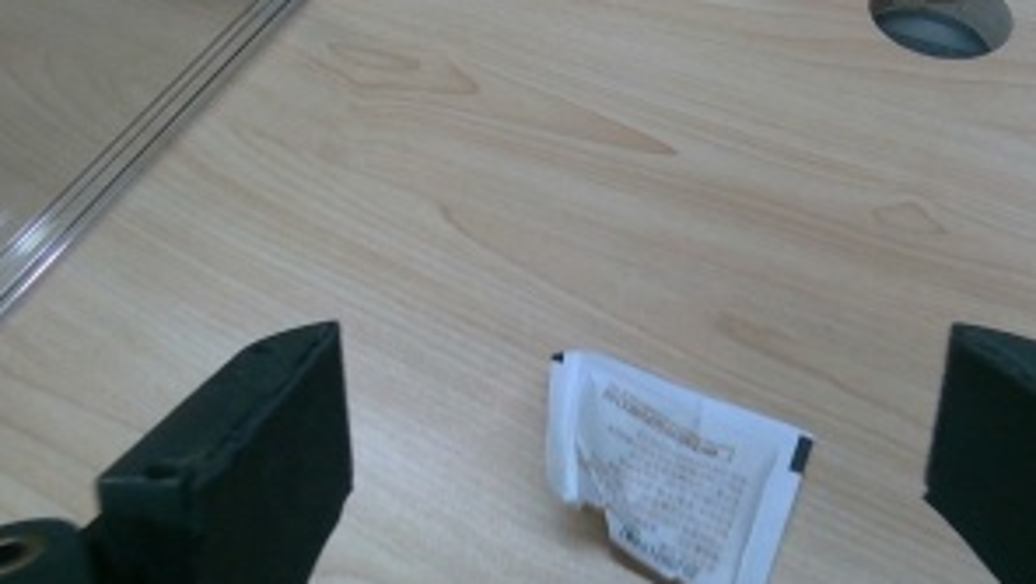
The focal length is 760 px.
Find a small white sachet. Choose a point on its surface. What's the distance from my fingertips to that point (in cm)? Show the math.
Where the fingertips would meet: at (632, 358), depth ~ 11.2 cm
Small white sachet: at (673, 480), depth ~ 17.2 cm
Ahead = object depth - fingertip depth = 17.2 - 11.2 = 6.0 cm
Right of the fingertips ~ 1.4 cm
Down from the fingertips ~ 3.1 cm
Distance = sqrt(ahead**2 + right**2 + down**2) = sqrt(6.0**2 + 1.4**2 + 3.1**2) = 6.9 cm
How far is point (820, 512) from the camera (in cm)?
18.1
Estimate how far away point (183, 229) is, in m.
0.234
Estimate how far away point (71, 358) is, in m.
0.211
